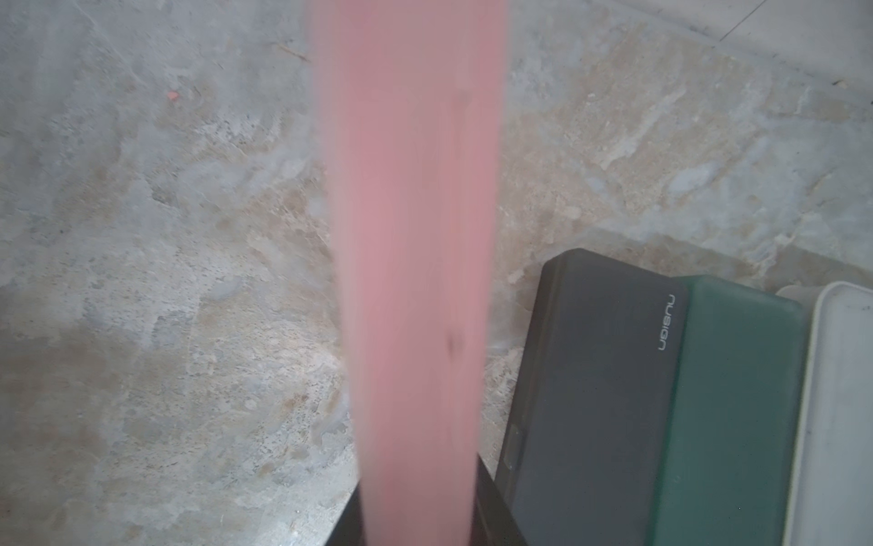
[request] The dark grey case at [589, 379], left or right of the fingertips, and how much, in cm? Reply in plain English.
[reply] 7.9cm to the right.
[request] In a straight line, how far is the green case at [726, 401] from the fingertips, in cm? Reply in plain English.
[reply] About 16.2cm straight-line.
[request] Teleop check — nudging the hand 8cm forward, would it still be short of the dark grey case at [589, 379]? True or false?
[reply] false
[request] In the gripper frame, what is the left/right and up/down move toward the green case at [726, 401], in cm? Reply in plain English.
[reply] The gripper should go 15.1cm to the right and 2.8cm down.
